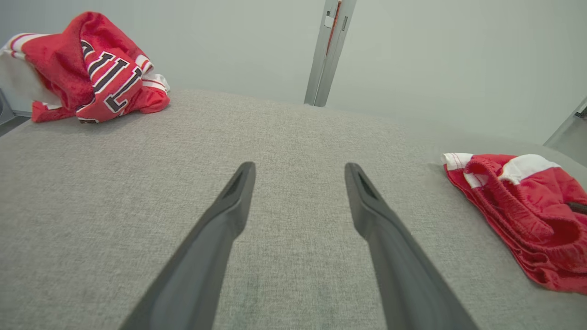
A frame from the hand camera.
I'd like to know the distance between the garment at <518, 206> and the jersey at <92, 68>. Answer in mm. 448 mm
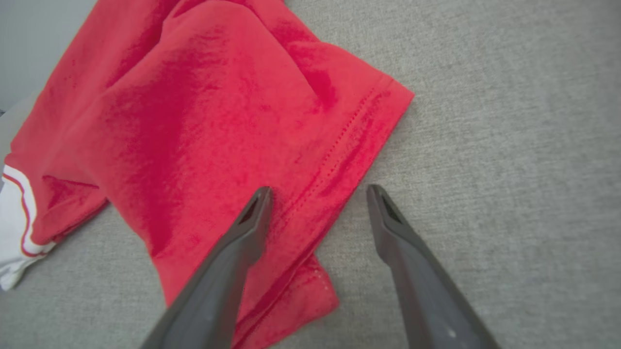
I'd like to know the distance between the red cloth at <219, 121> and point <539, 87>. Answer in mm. 153 mm
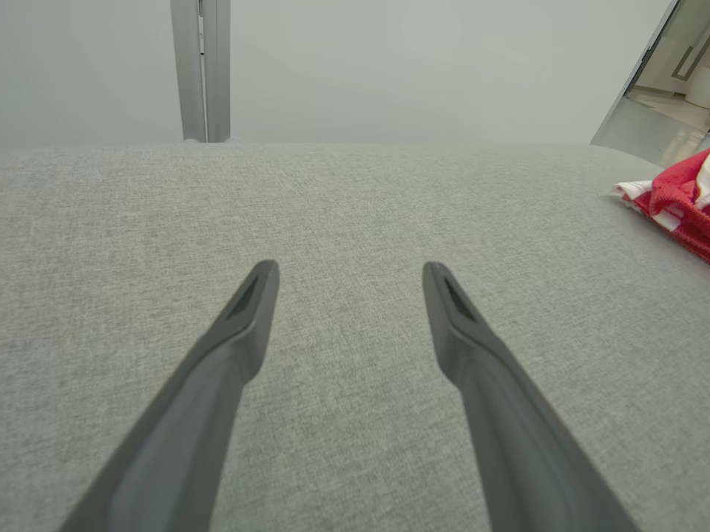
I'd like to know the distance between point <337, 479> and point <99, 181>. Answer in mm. 211 mm
